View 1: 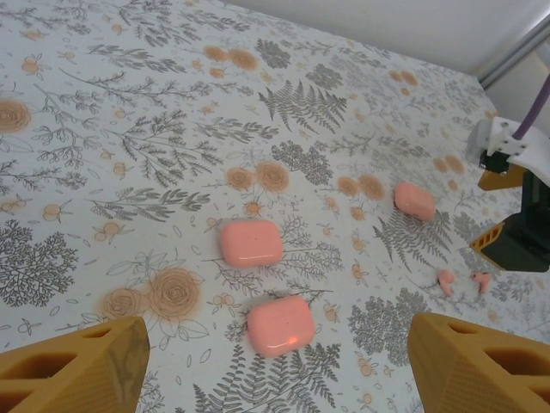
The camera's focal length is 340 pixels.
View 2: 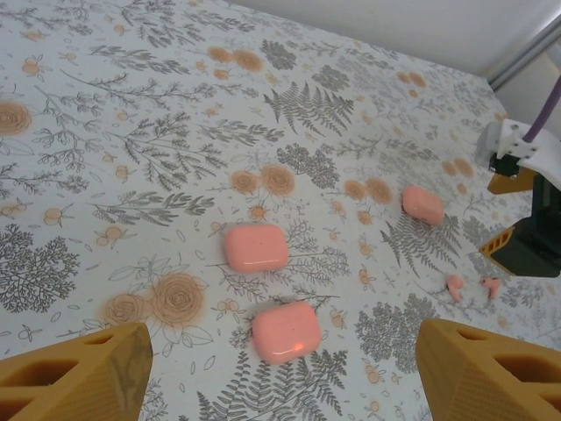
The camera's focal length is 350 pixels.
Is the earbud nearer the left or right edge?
right
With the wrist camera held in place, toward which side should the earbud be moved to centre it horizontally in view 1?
left
